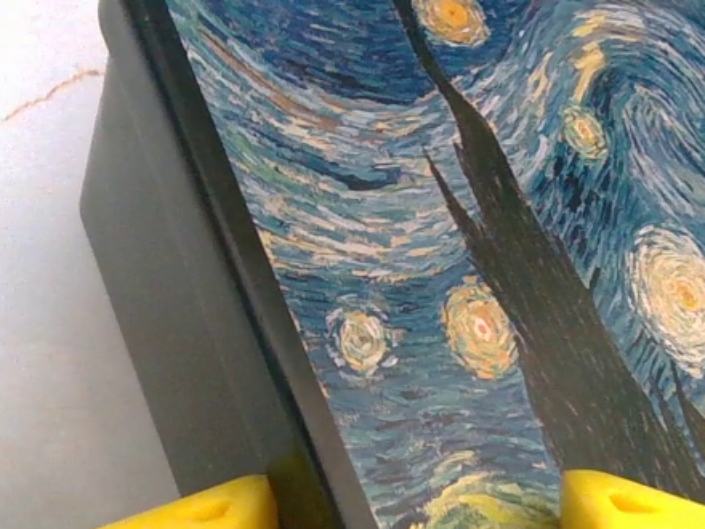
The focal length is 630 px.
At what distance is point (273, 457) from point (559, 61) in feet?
0.299

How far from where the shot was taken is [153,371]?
12.6cm

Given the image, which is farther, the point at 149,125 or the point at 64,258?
the point at 64,258

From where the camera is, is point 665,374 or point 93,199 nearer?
point 665,374

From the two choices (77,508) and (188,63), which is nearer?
(188,63)

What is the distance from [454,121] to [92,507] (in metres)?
0.111

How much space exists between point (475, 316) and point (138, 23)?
0.197ft

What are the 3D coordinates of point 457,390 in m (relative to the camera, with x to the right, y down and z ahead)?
(0.014, 0.017, 0.085)

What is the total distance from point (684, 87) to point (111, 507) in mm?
160

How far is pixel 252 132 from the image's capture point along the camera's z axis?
0.280 feet

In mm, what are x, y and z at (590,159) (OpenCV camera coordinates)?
(45, -20, 116)

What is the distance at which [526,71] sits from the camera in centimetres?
11.5

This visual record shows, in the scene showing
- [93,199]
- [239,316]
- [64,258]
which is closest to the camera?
[239,316]

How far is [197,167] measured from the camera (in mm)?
80

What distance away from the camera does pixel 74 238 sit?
0.518 ft

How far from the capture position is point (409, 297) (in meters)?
0.087

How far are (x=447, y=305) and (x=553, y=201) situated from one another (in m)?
0.033

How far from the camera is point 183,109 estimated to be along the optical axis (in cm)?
8.1

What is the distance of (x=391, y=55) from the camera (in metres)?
0.101

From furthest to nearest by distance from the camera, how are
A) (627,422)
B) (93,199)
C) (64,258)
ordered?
(64,258)
(93,199)
(627,422)

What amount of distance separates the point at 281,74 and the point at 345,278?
31 millimetres

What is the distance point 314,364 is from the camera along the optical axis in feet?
0.253

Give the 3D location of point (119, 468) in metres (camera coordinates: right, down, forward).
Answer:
(-0.052, 0.046, 0.144)
